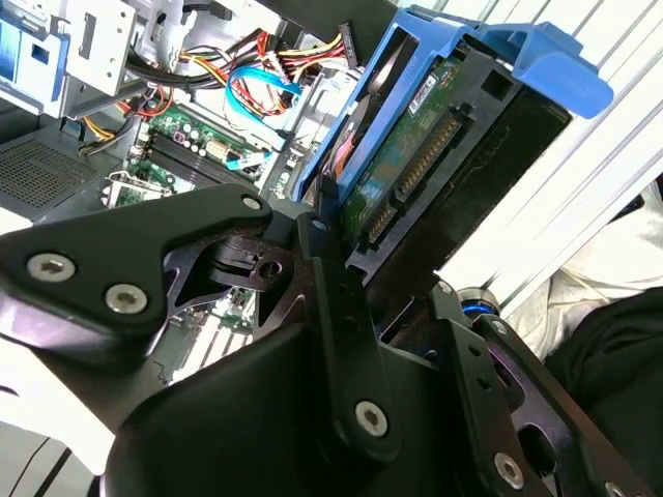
Input: Find the real distance, not the image one, between the disk at (436,156) and point (212,472). I need it in cm.
Output: ~8.7 centimeters.
Input: Find the real distance, not the image one, between point (396,133) and point (419,125). I need it in cm.
Output: ~1.5 centimeters.
Input: Find the real distance, not the image one, between point (336,283) and point (611,469). I need it in cm.
Output: ~6.9 centimeters.
Input: Find the real distance, not the image one, between point (228,323) and point (519,241). I need it in cm.
Output: ~39.4 centimeters.
